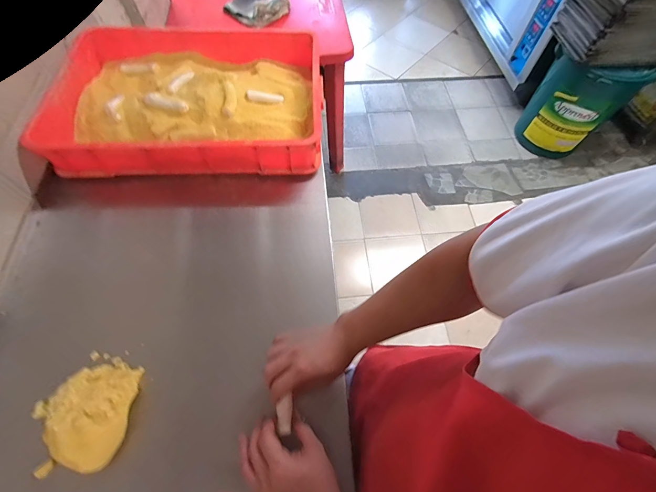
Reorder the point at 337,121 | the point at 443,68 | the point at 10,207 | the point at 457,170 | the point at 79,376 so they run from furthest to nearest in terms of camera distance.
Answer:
the point at 443,68 > the point at 457,170 > the point at 337,121 > the point at 10,207 > the point at 79,376

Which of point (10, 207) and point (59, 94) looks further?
point (59, 94)

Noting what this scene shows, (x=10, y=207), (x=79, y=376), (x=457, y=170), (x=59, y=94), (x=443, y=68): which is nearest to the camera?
(x=79, y=376)

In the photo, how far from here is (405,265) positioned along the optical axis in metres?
1.60

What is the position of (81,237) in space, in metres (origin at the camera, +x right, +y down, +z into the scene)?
(-0.580, -0.020, 0.746)

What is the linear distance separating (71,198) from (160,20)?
986 millimetres

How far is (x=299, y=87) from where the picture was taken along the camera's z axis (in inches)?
31.52

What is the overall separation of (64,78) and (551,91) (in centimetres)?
213.4

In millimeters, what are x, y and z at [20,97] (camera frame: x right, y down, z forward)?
(-675, -325, 694)

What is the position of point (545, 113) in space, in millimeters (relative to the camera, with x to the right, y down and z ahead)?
(1245, -759, 1813)

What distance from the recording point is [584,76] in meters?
1.56

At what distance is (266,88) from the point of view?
2.596 feet

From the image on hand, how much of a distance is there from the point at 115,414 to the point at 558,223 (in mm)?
616

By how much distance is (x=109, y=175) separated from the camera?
720mm

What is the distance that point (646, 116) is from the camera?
2.00m

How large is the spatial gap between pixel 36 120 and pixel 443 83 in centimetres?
239.9

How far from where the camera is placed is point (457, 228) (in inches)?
65.63

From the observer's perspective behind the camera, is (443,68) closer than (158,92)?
No

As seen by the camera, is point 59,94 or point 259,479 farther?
point 59,94

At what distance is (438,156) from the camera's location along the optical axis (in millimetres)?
1993

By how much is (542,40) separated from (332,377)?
225.4cm

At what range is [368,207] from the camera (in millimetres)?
1703

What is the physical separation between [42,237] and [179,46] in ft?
1.93
